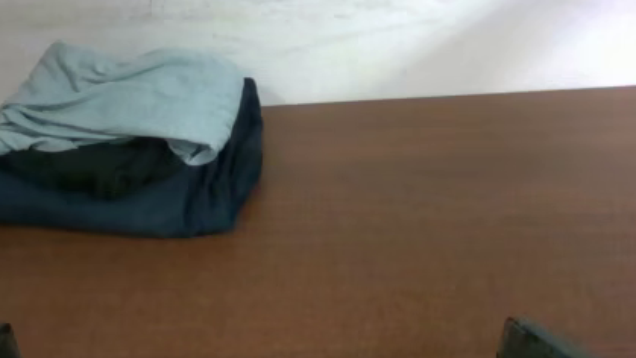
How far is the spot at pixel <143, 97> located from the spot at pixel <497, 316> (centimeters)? 32.7 centimeters
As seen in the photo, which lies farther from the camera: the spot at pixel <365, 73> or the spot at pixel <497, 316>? the spot at pixel <365, 73>
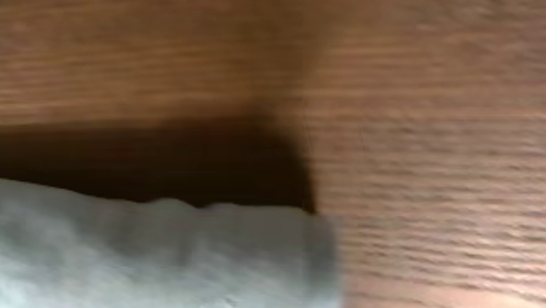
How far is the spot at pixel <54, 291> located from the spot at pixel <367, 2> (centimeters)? 9.8 centimeters
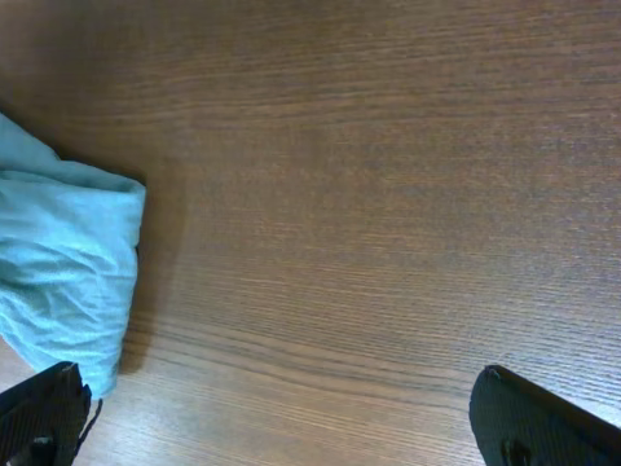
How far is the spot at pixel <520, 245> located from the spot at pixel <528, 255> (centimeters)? 0.7 centimeters
